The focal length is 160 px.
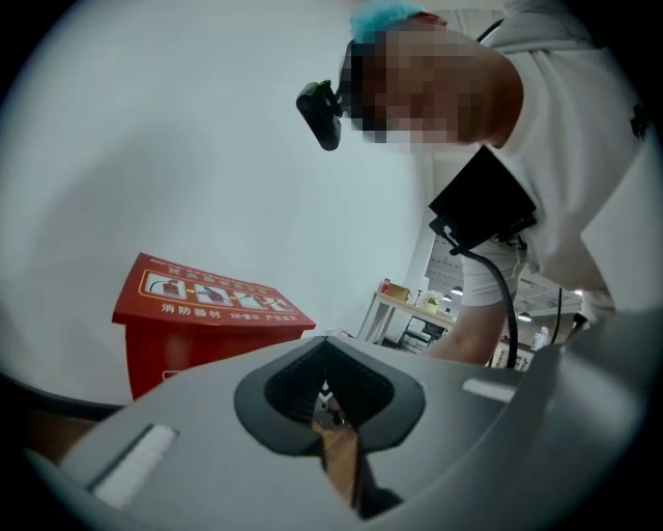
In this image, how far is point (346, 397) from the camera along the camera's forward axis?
0.08 metres

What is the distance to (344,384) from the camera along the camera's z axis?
8.1 cm

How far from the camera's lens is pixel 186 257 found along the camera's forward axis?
287 mm

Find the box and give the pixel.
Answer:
(197, 310)
